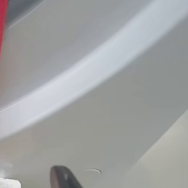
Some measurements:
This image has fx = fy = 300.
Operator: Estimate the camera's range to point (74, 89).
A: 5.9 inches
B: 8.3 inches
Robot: B
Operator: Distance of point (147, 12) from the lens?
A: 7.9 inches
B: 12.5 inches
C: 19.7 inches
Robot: A
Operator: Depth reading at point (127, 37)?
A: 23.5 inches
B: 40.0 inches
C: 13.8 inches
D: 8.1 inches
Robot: D
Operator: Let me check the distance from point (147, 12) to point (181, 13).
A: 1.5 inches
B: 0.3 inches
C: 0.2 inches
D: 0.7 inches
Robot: D
